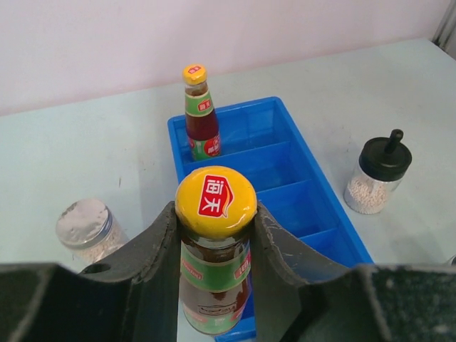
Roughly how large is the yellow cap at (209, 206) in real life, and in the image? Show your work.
Actual size ≈ 3.1 cm
Opposite edges: (189, 227), (242, 174)
Size in the image = √((242 − 189)² + (227 − 174)²) = 75 px
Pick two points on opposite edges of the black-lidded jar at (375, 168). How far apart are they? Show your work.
Actual size ≈ 6.0 cm
Opposite edges: (358, 160), (400, 181)
Size in the image = √((400 − 358)² + (181 − 160)²) = 47 px
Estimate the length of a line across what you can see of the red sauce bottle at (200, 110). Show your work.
Actual size ≈ 4.2 cm
Opposite edges: (186, 114), (214, 108)
Size in the image = √((214 − 186)² + (114 − 108)²) = 29 px
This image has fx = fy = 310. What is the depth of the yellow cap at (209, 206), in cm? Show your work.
Distance = focal length × actual size / size in the image = 310 × 3.1 / 75 = 12.8 cm
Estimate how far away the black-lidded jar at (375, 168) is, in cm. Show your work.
Distance = focal length × actual size / size in the image = 310 × 6.0 / 47 = 39.6 cm
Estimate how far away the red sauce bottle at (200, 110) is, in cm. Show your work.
Distance = focal length × actual size / size in the image = 310 × 4.2 / 29 = 44.9 cm
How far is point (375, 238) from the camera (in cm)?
44.8
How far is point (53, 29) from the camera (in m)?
0.591
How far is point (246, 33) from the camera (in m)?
0.680
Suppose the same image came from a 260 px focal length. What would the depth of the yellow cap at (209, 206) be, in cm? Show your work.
Distance = focal length × actual size / size in the image = 260 × 3.1 / 75 = 10.7 cm
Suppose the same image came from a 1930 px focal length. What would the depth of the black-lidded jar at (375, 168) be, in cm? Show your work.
Distance = focal length × actual size / size in the image = 1930 × 6.0 / 47 = 246.4 cm
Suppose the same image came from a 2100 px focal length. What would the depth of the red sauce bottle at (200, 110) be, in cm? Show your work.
Distance = focal length × actual size / size in the image = 2100 × 4.2 / 29 = 304.1 cm
